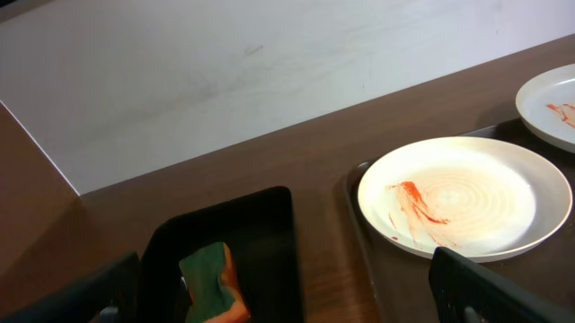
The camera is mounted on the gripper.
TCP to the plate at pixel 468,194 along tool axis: 7.5 inches.
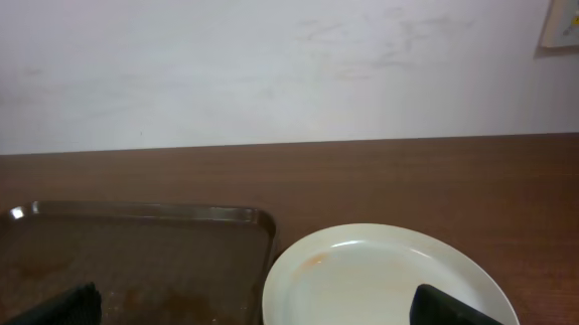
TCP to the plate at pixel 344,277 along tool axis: 6.9 inches.
